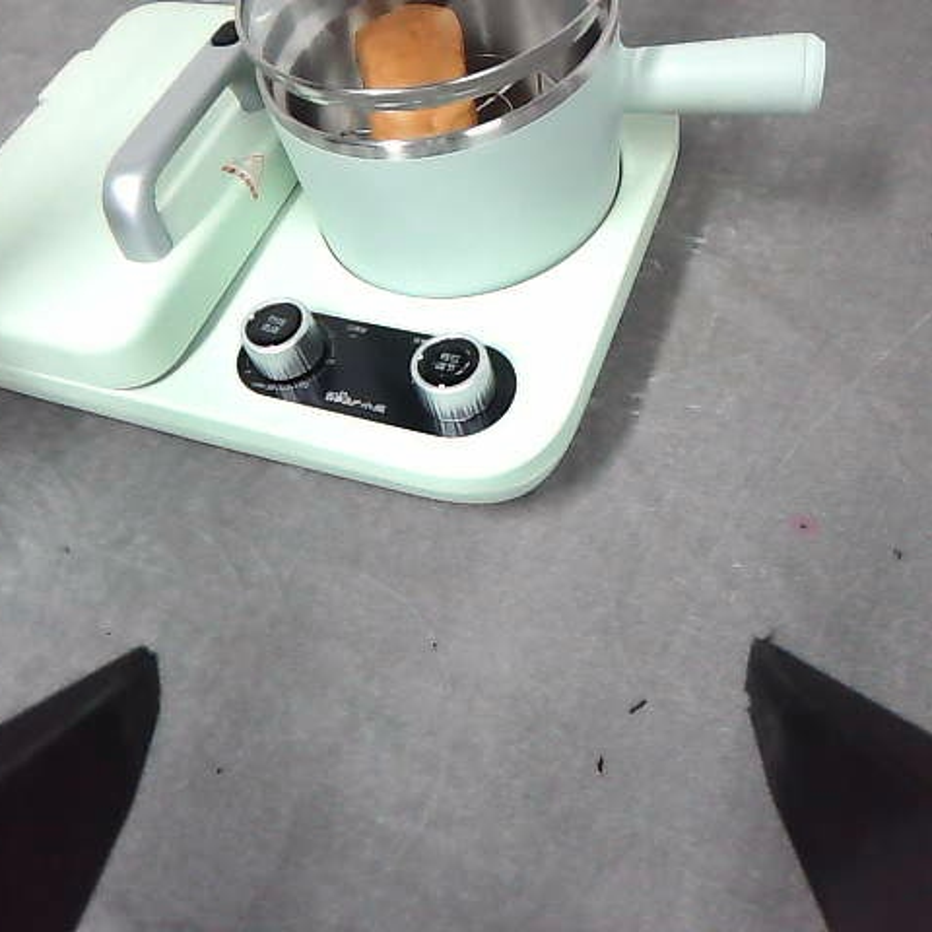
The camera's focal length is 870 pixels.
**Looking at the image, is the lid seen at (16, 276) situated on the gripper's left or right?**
left

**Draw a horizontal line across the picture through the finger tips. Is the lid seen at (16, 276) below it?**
no

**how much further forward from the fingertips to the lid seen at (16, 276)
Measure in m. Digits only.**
0.323

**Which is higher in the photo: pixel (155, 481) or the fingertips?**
pixel (155, 481)

